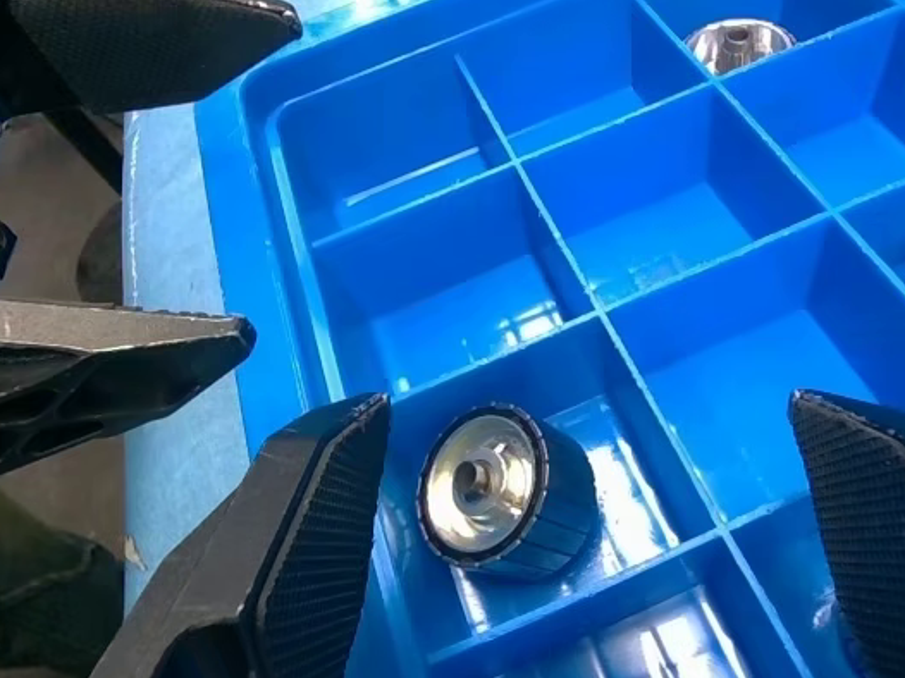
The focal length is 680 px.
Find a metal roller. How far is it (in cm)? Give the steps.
Pixel: (508, 505)
Opposite edges: (427, 457), (587, 537)
Size in pixels = √((587 - 427)² + (537 - 457)²) = 179 px
Real size ≈ 3.8 cm
Depth = focal length · real size / size in pixels = 680 · 3.8 / 179 = 14.4 cm
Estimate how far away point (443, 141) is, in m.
0.214
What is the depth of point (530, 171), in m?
0.174
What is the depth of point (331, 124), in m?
0.197
